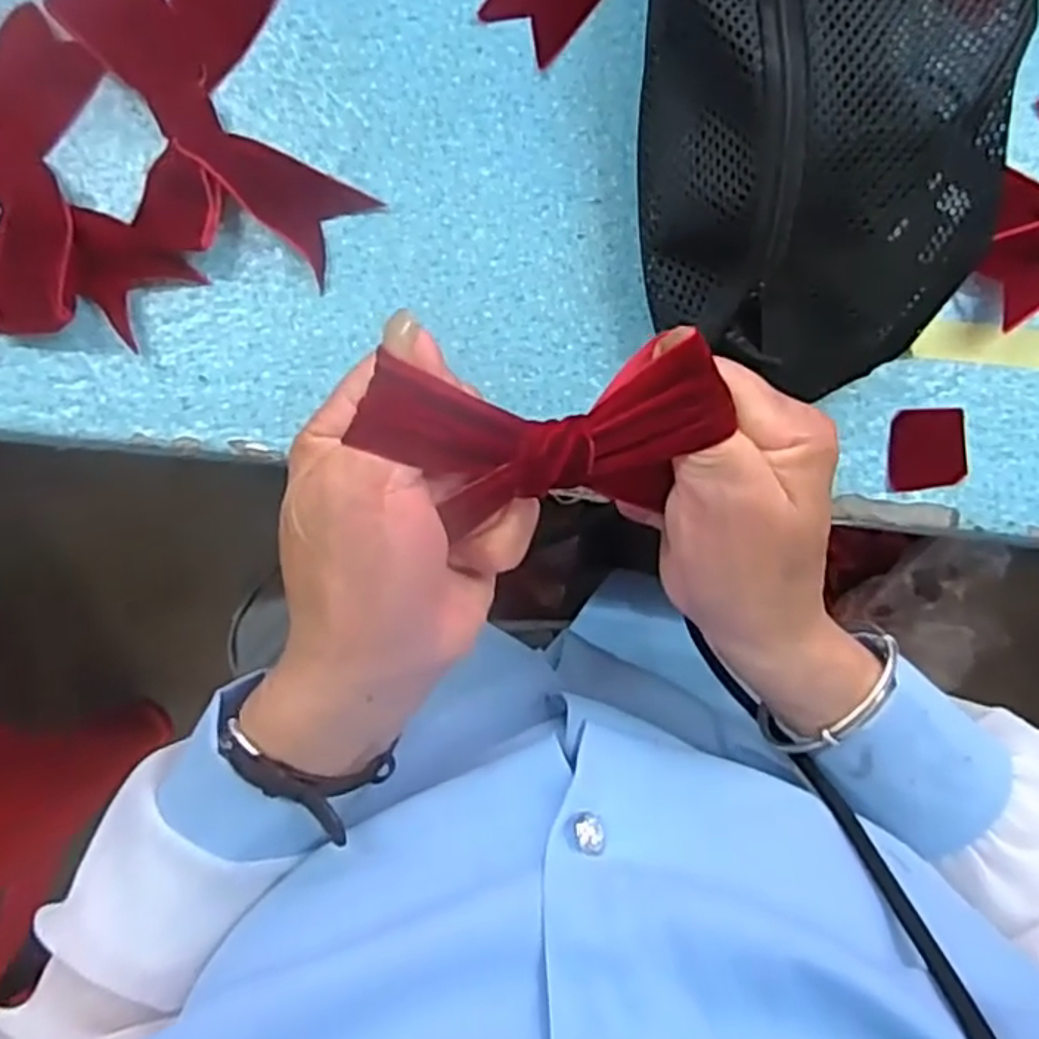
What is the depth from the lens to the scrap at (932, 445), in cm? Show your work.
Opposite edges: (925, 408), (925, 490)
Real size across the view ≈ 3.6 cm
Apparent size = 490 - 408 = 82 px
Focal length ≈ 870 px
Distance = focal length · real size / apparent size = 870 · 3.6 / 82 = 38.2 cm
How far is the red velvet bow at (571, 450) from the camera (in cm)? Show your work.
Opposite edges: (342, 442), (736, 418)
Real size across the view ≈ 12.1 cm
Apparent size = √((736 - 342)² + (442 - 418)²) = 395 px
Distance = focal length · real size / apparent size = 870 · 12.1 / 395 = 26.7 cm
